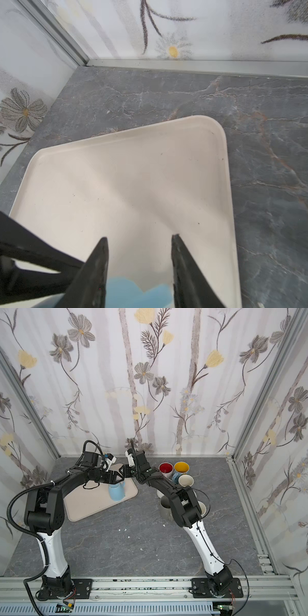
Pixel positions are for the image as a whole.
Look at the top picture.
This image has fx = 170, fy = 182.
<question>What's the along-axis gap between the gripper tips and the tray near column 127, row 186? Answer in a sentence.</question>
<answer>Measured along the approach axis, the fingertips are short of the tray near column 127, row 186 by 12.5 centimetres.</answer>
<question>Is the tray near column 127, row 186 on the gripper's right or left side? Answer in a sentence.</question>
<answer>In the photo, the tray near column 127, row 186 is found to the left of the gripper.</answer>
